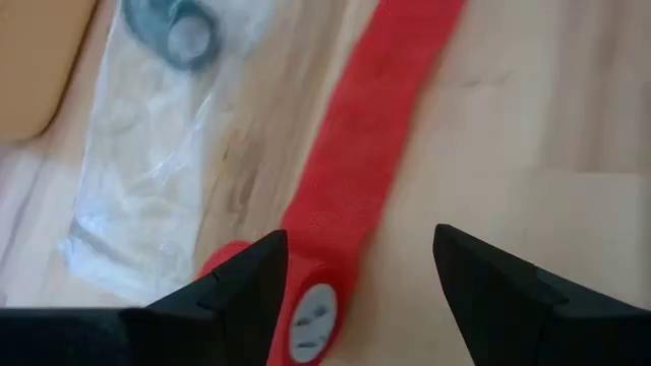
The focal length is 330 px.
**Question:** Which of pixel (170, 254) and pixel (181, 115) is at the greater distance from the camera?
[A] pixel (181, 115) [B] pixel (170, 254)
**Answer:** A

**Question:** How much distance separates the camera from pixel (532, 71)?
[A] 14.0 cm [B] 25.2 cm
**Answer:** A

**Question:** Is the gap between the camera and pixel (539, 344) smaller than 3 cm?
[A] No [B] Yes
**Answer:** A

